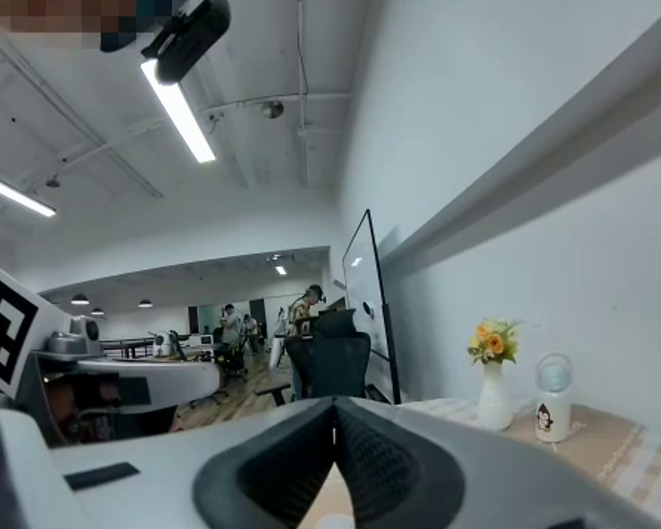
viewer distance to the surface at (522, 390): 58 centimeters
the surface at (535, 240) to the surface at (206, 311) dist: 484 centimeters
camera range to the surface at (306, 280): 436 centimeters
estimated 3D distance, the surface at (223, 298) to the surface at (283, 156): 292 centimeters
